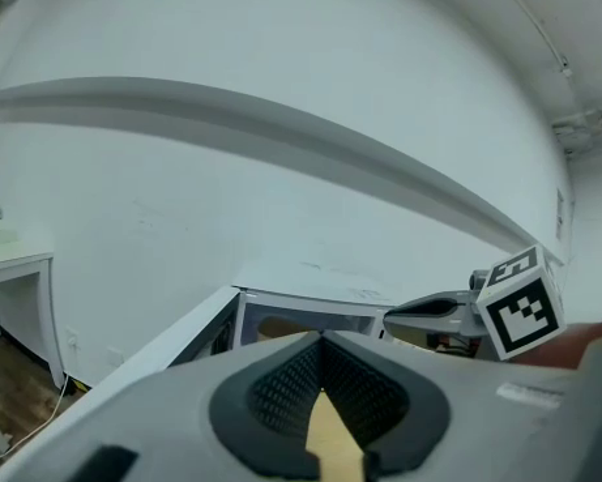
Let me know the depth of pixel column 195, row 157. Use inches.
Roughly 26.2 inches.

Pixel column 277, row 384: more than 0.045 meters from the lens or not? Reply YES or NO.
YES

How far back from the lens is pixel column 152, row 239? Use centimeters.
Somewhere near 65.6 centimeters.

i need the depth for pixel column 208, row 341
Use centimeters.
About 21.2 centimeters from the camera.

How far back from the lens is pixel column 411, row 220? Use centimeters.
Depth: 83.6 centimeters.

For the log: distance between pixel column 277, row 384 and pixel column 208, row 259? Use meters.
Best guess: 0.711 meters.

